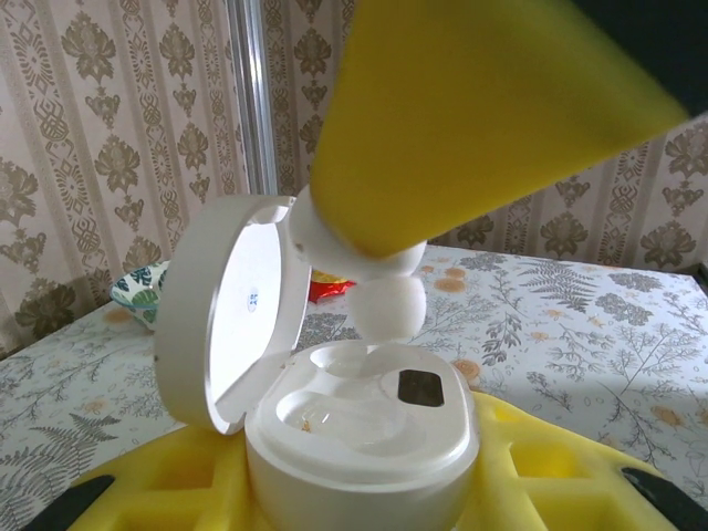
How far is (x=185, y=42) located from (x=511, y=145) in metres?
0.719

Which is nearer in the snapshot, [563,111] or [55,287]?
[563,111]

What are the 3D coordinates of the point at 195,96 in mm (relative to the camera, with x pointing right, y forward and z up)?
(-251, 662, 262)

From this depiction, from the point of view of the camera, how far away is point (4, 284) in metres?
0.446

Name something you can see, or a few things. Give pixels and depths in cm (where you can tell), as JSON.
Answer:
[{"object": "earbud", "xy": [389, 301]}, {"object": "open case", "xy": [365, 438], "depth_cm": 6.4}]

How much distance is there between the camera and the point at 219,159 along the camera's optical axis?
0.733 meters

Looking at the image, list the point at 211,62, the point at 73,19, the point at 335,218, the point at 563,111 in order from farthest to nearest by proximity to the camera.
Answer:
the point at 211,62, the point at 73,19, the point at 335,218, the point at 563,111

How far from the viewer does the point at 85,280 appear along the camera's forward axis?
0.531m

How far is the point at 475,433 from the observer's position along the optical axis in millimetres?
69

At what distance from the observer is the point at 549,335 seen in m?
0.456

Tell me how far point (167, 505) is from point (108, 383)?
0.412m

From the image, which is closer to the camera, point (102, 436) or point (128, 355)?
point (102, 436)

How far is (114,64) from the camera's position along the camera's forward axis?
0.530 meters

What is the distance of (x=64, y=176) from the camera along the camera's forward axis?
19.33 inches

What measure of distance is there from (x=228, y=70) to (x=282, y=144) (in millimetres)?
151

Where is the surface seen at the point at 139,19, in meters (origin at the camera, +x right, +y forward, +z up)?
(-0.283, 0.554, 0.321)

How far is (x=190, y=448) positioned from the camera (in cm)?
6.6

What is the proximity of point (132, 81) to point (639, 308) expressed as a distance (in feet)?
2.275
